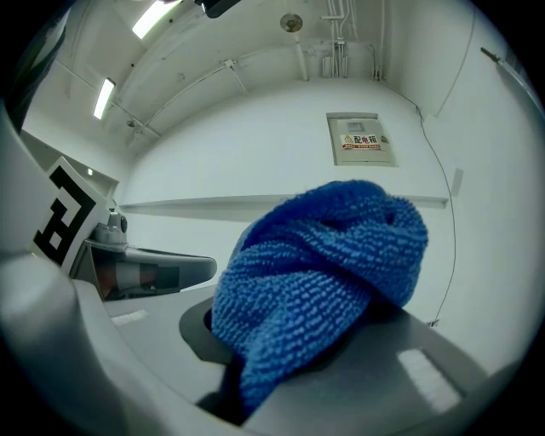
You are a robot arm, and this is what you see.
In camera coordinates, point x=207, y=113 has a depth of 154 cm.
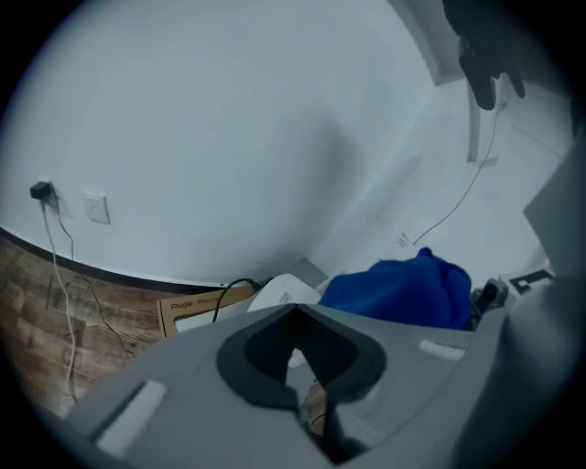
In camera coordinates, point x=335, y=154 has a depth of 38 cm.
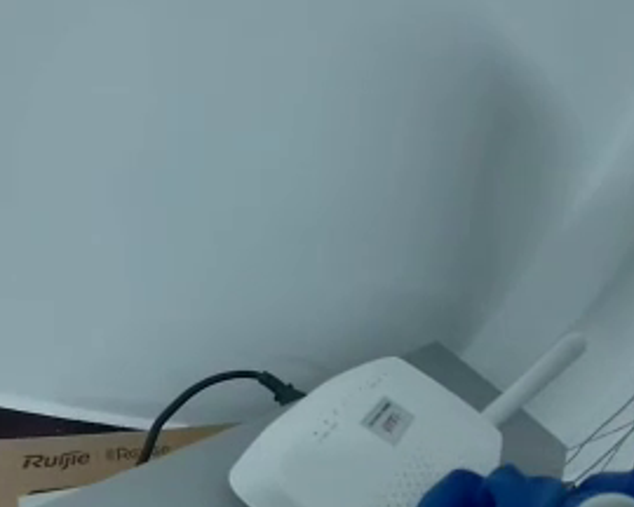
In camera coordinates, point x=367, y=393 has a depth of 22 cm.
